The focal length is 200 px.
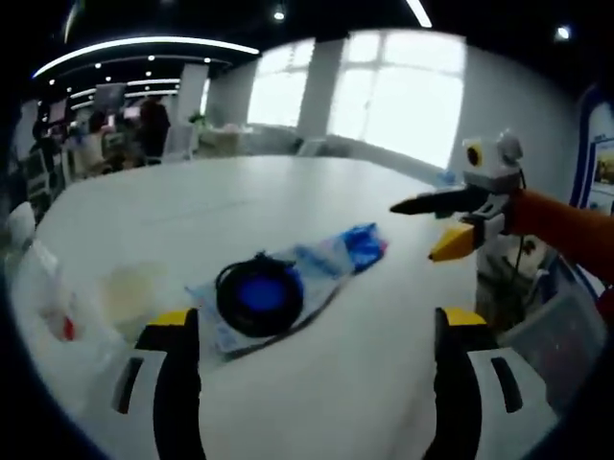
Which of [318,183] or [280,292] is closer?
[280,292]

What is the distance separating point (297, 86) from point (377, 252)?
11.620ft

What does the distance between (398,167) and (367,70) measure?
56.56 inches

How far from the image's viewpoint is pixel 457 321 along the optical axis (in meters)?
0.076

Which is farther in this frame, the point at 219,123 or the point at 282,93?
the point at 219,123

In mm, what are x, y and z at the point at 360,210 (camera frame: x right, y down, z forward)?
(139, -45, 619)

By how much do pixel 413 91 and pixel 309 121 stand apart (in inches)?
65.66

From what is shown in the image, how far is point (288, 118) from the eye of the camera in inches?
127.04

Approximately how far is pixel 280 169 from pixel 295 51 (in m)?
3.477

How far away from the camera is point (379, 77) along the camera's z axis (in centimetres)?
204.0

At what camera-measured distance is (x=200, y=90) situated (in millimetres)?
3858

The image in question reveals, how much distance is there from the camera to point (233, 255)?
31.5cm

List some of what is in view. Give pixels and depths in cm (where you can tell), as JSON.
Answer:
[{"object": "white table", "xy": [288, 193], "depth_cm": 63.6}, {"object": "pale plastic cup", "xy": [129, 292]}, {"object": "blue packet", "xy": [360, 244], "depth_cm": 39.1}]

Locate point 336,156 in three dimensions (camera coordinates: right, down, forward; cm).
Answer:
(30.0, -97.4, 278.3)

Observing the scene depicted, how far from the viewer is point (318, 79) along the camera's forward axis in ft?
8.570

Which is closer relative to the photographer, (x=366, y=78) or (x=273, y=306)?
(x=273, y=306)

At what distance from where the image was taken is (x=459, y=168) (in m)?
1.704

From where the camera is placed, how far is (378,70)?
2.010 m
